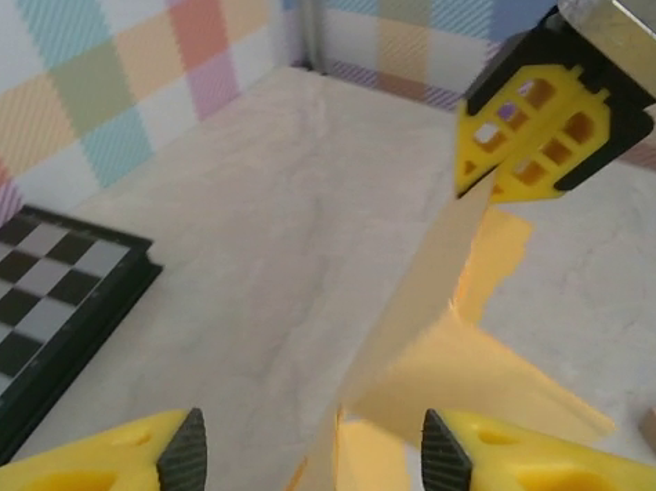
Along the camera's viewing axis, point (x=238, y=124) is 761 millimeters out.
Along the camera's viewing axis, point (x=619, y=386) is 449 millimeters out.
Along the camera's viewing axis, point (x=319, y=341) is 497 millimeters out.
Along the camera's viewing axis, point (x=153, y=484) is 68 millimeters out.
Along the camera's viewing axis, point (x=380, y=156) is 687 millimeters out.
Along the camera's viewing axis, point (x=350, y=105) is 775 millimeters out.
